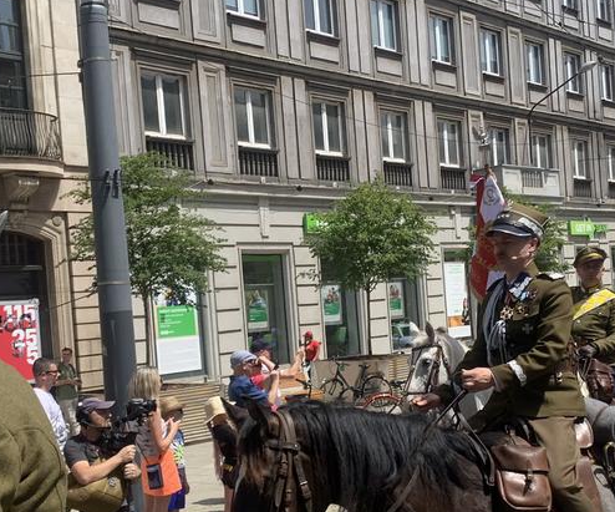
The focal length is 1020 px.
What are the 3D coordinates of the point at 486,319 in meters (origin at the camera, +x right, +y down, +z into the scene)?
(0.94, 0.33, 5.31)

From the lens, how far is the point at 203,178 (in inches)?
904

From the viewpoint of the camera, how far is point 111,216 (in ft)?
30.0

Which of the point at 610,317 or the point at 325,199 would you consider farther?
the point at 325,199

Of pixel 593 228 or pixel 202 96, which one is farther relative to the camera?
pixel 593 228

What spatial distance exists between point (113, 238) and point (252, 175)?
15342mm

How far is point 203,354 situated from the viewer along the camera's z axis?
22.8m

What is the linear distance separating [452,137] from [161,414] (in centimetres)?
2268

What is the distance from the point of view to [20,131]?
19.1 metres

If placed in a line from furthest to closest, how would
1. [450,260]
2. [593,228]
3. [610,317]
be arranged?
1. [593,228]
2. [450,260]
3. [610,317]

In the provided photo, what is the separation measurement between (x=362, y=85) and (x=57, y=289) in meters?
11.4

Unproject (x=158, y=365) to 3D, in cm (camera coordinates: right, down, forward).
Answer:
(-316, 233, 2160)

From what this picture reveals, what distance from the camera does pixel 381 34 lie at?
28.8 m

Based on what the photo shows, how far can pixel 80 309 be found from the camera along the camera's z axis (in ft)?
64.9

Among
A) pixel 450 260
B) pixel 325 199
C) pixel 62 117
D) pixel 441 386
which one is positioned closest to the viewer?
pixel 441 386

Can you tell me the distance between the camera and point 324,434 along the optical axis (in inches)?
175

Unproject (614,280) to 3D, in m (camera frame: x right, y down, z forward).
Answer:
(12.23, 1.00, 40.40)

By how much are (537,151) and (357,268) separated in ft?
47.6

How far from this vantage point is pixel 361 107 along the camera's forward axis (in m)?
27.6

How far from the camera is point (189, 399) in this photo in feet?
66.2

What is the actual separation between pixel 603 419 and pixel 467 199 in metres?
25.8

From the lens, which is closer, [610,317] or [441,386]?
[441,386]

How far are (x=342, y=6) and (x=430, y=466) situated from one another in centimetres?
2386
